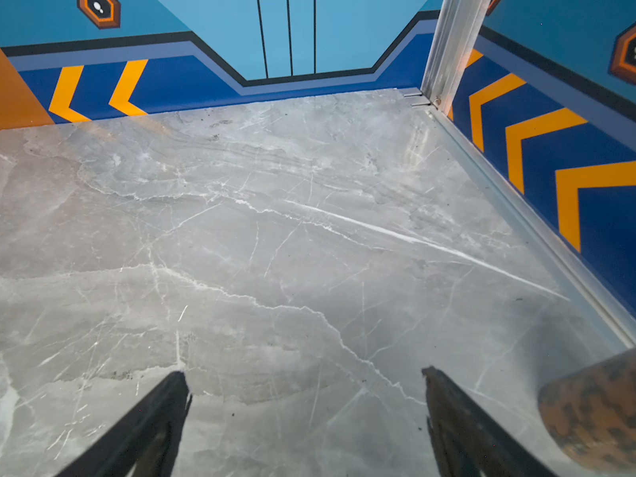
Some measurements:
<question>What's the along-axis gap between the gripper tips and the small speckled cylinder at x=617, y=411? Round it. Say it as you would aloud.</question>
<answer>One centimetre.</answer>
<question>To aim straight at the small speckled cylinder at x=617, y=411, how far up or down in the tool frame should the gripper travel? Round it. Say it as you would aloud.</question>
<answer>Down: three centimetres.</answer>
<question>Is the small speckled cylinder at x=617, y=411 located at the right of the gripper, in this picture?</question>
<answer>Yes.</answer>
